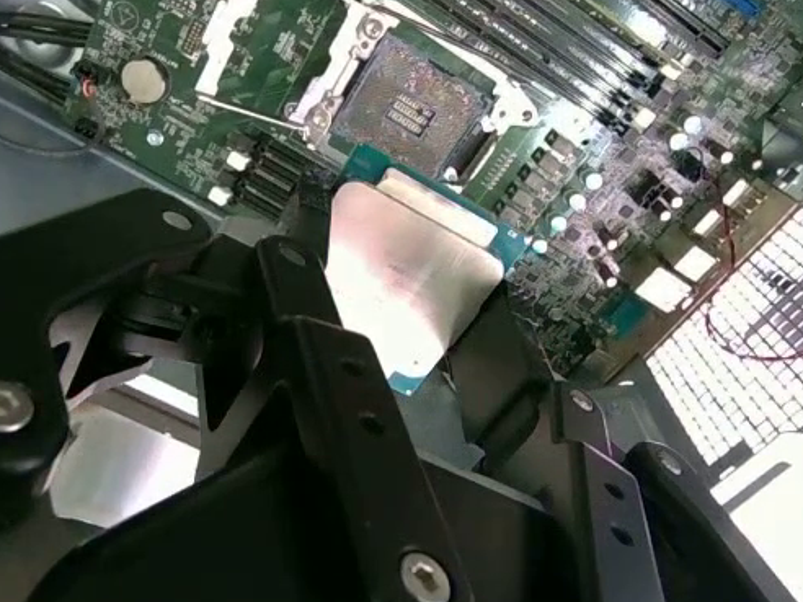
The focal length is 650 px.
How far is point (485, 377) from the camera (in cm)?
14.0
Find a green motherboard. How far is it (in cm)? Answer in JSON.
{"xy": [583, 74], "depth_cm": 29.1}
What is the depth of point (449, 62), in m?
0.291
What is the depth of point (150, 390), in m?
0.204
